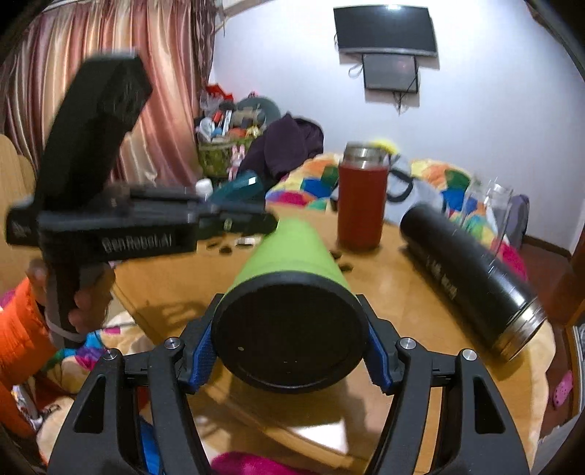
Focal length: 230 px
1. Work out whether the surface at column 298, row 303 or the surface at column 121, row 187 is the more distant one.
The surface at column 121, row 187
2. Tell me how far it is between the surface at column 147, row 243 and the surface at column 121, row 187. Give it in cm. Round it. Write numbers in words.
Eight centimetres
3. From where the camera is, is the surface at column 173, row 175 the more distant one compared to the surface at column 346, row 334? Return a boolean.
True
